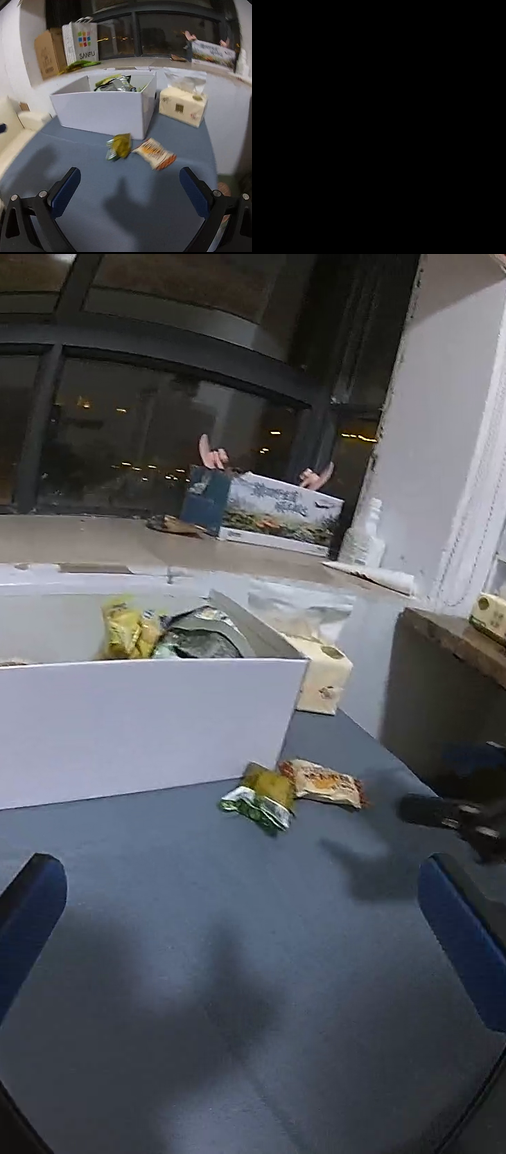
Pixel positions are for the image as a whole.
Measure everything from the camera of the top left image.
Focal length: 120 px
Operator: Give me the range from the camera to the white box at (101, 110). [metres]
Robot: 0.262 metres
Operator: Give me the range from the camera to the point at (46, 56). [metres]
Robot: 0.637 metres
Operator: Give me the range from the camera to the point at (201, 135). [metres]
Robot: 0.263 metres
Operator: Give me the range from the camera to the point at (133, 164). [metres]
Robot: 0.226 metres
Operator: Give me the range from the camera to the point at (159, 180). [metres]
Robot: 0.189 metres
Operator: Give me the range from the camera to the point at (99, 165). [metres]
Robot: 0.231 metres
